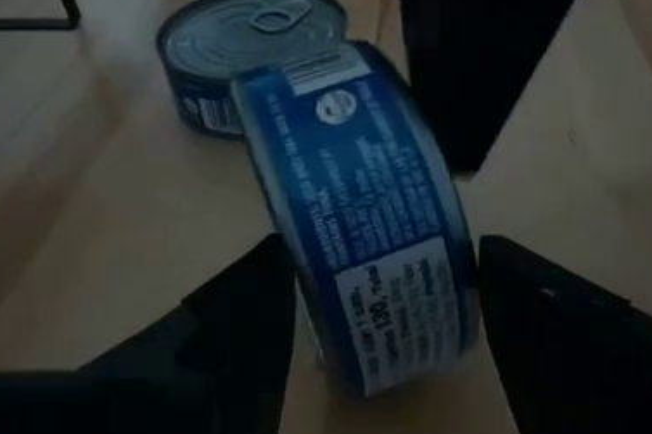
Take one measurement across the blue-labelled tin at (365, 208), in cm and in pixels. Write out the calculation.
Real size ≈ 7.6 cm
Opposite edges: (310, 53), (425, 374)
Apparent size = √((425 - 310)² + (374 - 53)²) = 341 px
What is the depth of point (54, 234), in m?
0.20
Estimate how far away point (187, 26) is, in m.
0.25
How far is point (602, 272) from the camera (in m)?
0.18
